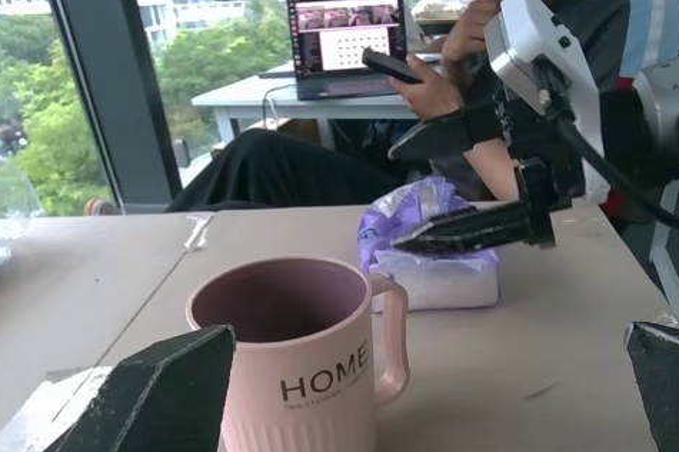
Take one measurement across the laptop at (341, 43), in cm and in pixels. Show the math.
True span ~ 20.8 cm
Edges: (293, 47), (405, 40)
Apparent span = sqrt((405 - 293)**2 + (47 - 40)**2) = 112 px
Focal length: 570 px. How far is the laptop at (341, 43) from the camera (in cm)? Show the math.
Distance from the camera = focal length * true span / apparent span = 570 * 20.8 / 112 = 105.9 cm
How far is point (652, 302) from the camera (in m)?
0.40
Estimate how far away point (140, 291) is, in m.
0.47
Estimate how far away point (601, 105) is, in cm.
28.3
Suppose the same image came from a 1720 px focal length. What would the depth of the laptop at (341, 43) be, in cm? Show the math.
Distance from the camera = focal length * true span / apparent span = 1720 * 20.8 / 112 = 319.4 cm
